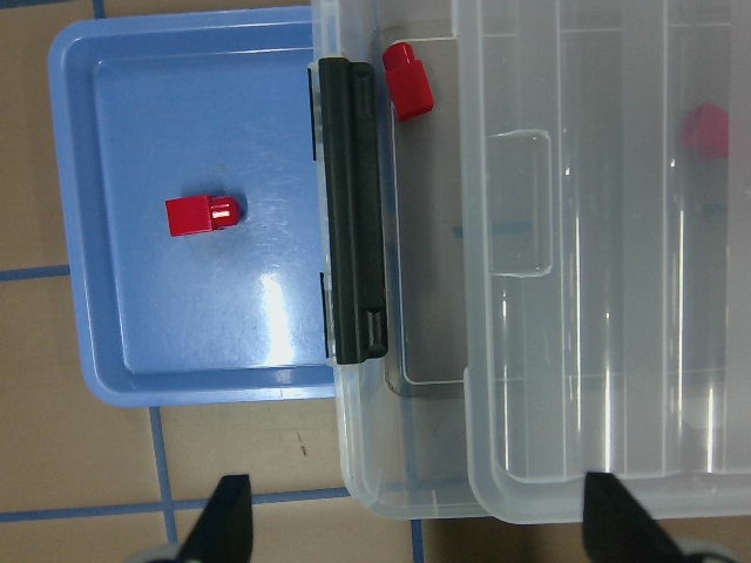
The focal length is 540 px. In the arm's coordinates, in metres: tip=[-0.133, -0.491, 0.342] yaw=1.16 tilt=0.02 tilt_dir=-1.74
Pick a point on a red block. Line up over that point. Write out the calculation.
Red block: at (407, 82)
Where the gripper would land: (399, 306)
Error right in the image ≈ 0.006 m
Error up in the image ≈ 0.188 m
Image right, in the arm's axes = (cos(yaw), sin(yaw)) = (cos(1.16), sin(1.16)) = (0.399, 0.917)
Image up, in the arm's axes = (-sin(yaw), cos(yaw)) = (-0.917, 0.399)
Move = error right × image right + error up × image up = 0.006 × (0.399, 0.917) + 0.188 × (-0.917, 0.399) = (-0.170, 0.081) m
Goal = tip + move = (-0.133, -0.491) + (-0.170, 0.081) = (-0.303, -0.410) m
Length of the move = √((-0.170)² + 0.081²) = 0.188 m
Lined up before moving (within 0.02 m)? 0.188 ≥ 0.02, so no
